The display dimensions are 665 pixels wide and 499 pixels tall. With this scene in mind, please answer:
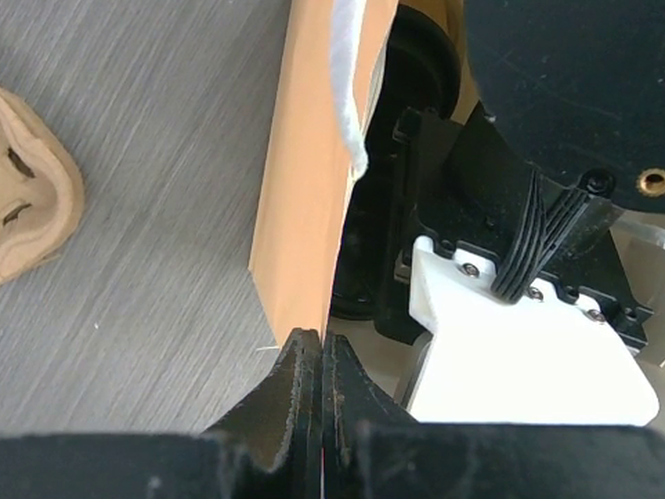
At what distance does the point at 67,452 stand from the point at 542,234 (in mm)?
148

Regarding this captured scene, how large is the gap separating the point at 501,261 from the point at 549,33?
2.77 inches

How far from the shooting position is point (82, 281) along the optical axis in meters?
0.372

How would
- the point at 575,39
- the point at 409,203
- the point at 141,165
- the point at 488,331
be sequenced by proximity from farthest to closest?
the point at 141,165, the point at 409,203, the point at 488,331, the point at 575,39

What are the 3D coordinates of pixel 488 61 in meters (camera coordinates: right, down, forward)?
(0.036, -0.043, 0.125)

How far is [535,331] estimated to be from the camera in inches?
6.09

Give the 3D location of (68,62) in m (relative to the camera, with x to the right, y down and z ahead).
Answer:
(-0.172, -0.121, 0.355)

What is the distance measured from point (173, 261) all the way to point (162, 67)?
13.2 centimetres

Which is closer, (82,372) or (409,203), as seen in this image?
(409,203)

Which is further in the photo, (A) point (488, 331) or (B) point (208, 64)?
(B) point (208, 64)

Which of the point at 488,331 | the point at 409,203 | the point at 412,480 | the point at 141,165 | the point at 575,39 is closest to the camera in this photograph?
the point at 412,480

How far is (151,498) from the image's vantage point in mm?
31

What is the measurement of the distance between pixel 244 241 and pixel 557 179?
0.283m

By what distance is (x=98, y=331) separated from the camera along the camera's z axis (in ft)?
1.238

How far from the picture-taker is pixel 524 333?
6.02 inches

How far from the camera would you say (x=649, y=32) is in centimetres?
10.5

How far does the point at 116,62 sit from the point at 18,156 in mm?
88

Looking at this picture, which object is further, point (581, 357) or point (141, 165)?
point (141, 165)

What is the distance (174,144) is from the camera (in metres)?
0.373

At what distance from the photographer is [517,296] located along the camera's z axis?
158mm

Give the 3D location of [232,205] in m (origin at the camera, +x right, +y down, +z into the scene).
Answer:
(-0.070, -0.031, 0.386)

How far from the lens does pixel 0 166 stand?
0.331 meters

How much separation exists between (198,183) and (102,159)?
0.064 meters
